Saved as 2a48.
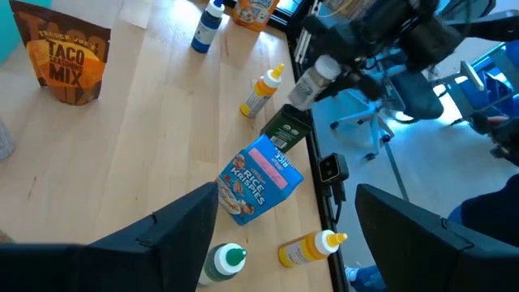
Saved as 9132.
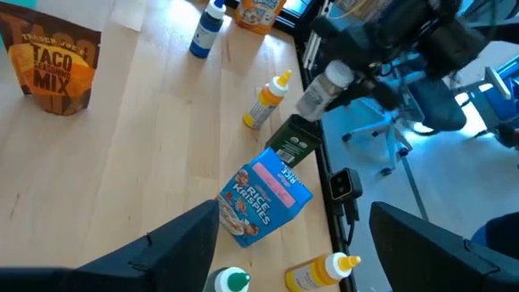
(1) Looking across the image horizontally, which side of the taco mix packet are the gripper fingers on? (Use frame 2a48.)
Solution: right
